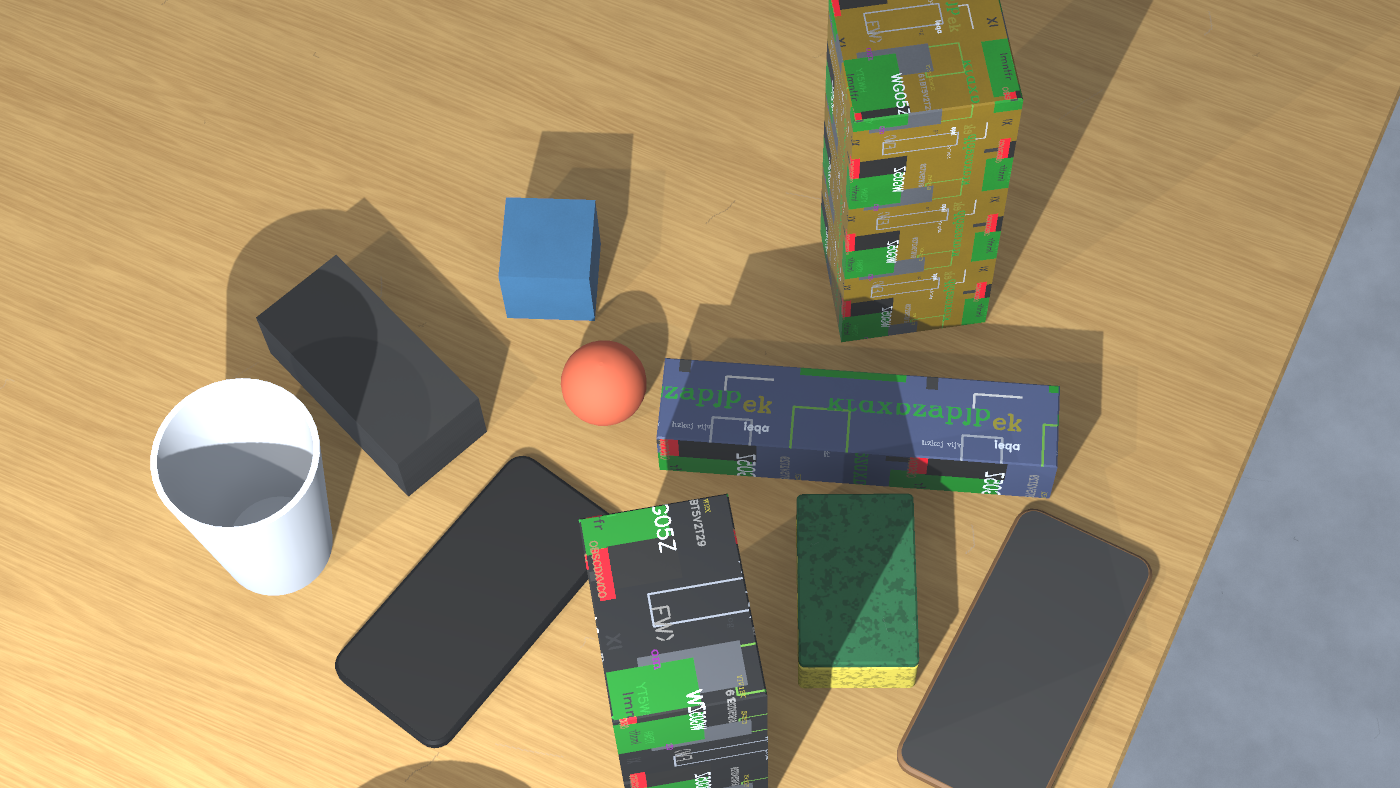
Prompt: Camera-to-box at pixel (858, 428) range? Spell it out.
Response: One hundred twenty centimetres

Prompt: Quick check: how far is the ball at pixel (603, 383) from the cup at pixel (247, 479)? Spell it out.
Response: Eighteen centimetres

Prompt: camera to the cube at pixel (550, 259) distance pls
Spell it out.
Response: One hundred twenty-four centimetres

